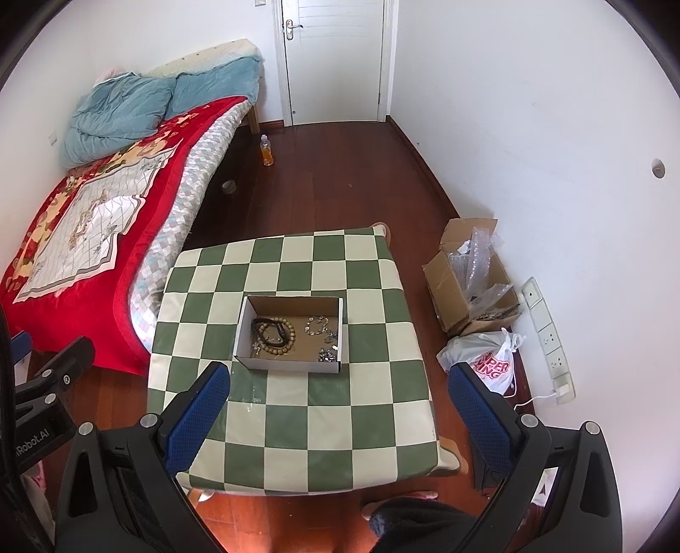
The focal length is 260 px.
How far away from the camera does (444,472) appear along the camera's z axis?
0.38 meters

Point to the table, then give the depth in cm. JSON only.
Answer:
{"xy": [298, 426], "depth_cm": 40.0}

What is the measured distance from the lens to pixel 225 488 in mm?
327

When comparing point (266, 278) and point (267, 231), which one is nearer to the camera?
point (266, 278)

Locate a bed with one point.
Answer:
(85, 221)

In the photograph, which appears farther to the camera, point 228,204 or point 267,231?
point 228,204

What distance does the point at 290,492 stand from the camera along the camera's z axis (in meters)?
0.33

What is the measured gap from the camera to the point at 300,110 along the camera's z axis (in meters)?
1.90

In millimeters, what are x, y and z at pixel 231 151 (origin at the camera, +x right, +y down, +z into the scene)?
(-861, -1110, 1782)

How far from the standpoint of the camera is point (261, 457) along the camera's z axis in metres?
0.36

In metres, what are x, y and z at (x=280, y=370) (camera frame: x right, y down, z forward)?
(-0.104, 0.147, 0.454)

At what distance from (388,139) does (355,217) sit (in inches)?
41.30

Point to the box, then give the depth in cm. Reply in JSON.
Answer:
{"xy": [289, 365], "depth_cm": 41.5}

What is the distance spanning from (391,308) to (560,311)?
583 millimetres

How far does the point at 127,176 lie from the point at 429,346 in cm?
152.6

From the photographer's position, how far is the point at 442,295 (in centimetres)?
89.6

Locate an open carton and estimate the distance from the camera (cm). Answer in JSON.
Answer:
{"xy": [451, 281], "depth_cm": 86.3}

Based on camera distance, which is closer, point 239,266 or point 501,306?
point 239,266

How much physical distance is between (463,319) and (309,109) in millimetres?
2106

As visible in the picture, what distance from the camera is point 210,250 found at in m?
0.61

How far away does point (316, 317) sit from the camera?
51.2cm
